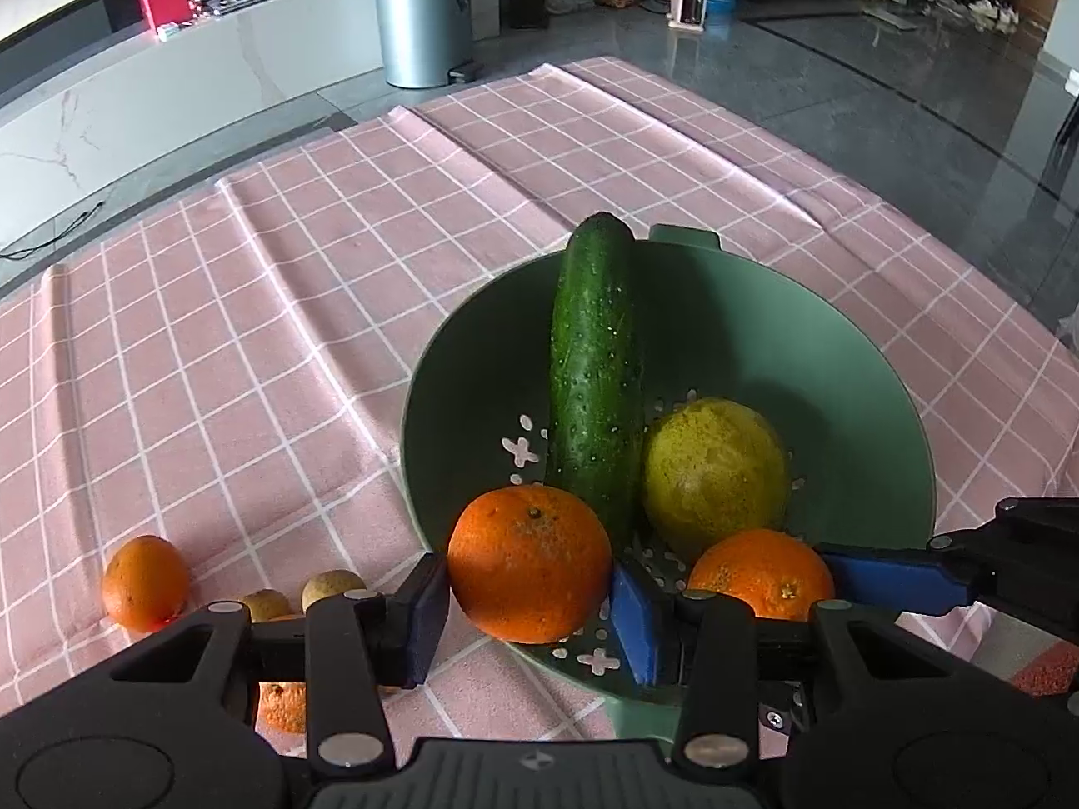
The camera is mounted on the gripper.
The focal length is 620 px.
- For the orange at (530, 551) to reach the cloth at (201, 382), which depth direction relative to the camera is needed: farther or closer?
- farther
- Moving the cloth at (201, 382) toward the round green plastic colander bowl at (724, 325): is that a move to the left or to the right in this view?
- right
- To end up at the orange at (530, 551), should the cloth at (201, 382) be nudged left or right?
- right
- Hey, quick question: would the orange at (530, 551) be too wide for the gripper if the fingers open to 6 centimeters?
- no
